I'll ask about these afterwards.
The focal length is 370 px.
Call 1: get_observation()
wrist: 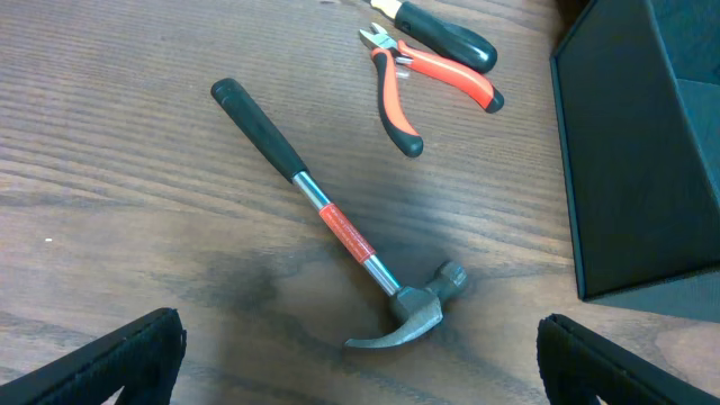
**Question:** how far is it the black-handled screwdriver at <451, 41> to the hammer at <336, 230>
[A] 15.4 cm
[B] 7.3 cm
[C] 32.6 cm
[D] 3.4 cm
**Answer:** [A] 15.4 cm

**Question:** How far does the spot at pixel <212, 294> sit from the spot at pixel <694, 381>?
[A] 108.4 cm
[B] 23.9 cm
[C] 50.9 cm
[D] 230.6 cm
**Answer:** [B] 23.9 cm

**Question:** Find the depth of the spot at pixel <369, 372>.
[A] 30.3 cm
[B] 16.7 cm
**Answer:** [B] 16.7 cm

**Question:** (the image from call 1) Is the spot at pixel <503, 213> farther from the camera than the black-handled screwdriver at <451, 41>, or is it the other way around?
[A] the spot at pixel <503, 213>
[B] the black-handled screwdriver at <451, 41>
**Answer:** [B] the black-handled screwdriver at <451, 41>

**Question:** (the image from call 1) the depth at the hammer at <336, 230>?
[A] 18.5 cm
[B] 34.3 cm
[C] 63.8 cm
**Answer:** [A] 18.5 cm

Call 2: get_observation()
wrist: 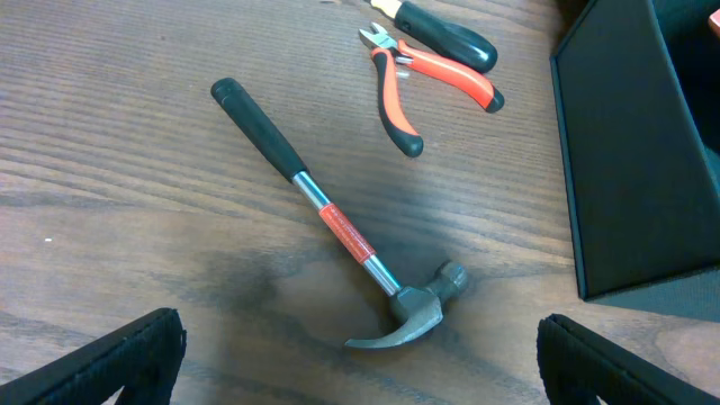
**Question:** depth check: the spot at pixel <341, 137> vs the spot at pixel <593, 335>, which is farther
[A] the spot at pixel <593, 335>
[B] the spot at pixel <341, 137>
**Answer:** [B] the spot at pixel <341, 137>

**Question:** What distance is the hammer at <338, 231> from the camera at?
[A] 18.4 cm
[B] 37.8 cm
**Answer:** [A] 18.4 cm

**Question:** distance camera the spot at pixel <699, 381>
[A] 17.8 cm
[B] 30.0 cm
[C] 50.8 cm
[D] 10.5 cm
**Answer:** [A] 17.8 cm

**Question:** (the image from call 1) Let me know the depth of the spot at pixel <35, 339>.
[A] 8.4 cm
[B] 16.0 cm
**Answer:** [B] 16.0 cm

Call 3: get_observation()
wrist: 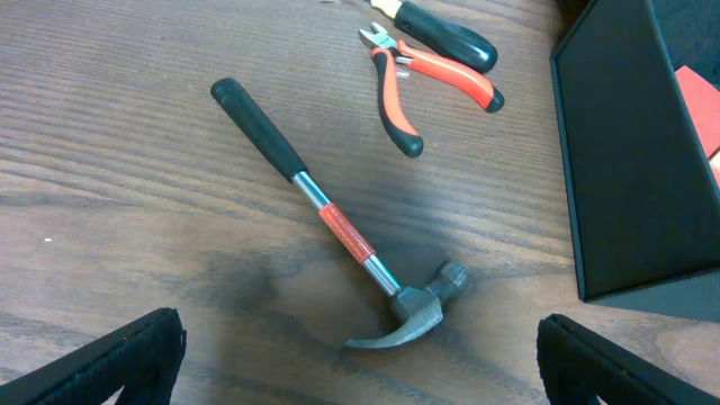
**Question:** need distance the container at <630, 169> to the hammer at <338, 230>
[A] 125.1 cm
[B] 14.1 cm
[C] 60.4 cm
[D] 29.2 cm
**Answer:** [B] 14.1 cm

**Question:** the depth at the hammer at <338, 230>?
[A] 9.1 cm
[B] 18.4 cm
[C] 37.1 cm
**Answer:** [B] 18.4 cm

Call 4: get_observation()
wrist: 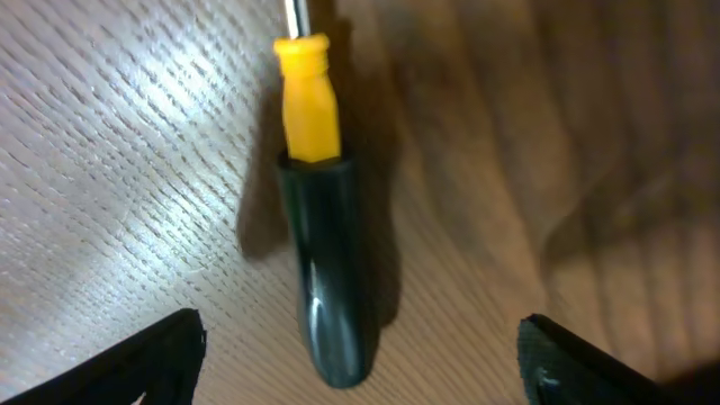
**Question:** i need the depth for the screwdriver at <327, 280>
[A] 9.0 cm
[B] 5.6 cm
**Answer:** [A] 9.0 cm

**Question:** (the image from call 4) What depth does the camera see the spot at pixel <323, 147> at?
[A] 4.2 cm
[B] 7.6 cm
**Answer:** [B] 7.6 cm

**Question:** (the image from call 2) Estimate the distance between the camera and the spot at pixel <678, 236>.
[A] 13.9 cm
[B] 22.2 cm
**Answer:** [A] 13.9 cm

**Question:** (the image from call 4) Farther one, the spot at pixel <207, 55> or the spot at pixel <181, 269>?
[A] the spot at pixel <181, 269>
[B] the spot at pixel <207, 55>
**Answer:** [A] the spot at pixel <181, 269>

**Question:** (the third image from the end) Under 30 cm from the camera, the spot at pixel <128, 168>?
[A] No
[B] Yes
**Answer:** [B] Yes

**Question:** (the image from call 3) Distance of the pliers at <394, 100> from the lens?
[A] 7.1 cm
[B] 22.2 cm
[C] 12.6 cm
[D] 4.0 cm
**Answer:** [B] 22.2 cm

